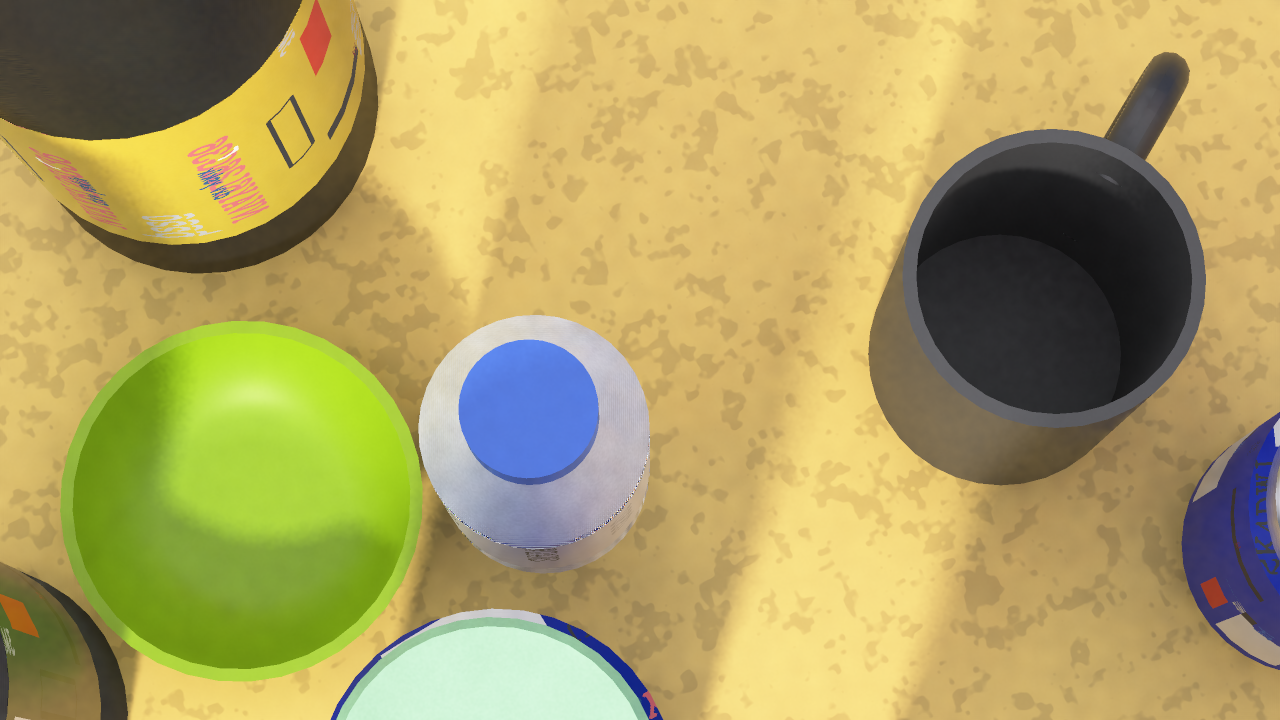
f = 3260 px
### Need depth of the bottle at pixel (537, 442) from the camera. Use centimetres.
69.5 cm

### How far off is the bowl at pixel (241, 501) from whoever took this picture? Use centimetres.
80.2 cm

### Can you measure the bowl at pixel (241, 501) to the mug at pixel (1040, 295)? Use centimetres.
20.4 cm

